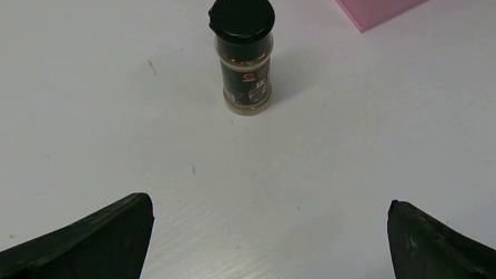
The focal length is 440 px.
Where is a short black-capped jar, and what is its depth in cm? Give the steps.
Pixel: (242, 17)
Opposite edges: (218, 51), (271, 51)
Span in the image = 271 − 218 = 53 px
Physical span ≈ 3.5 cm
Depth = focal length × physical span ÷ span in the image = 440 × 3.5 ÷ 53 = 29.1 cm
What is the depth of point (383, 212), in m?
0.334
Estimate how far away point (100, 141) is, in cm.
34.3
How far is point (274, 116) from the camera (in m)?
0.359
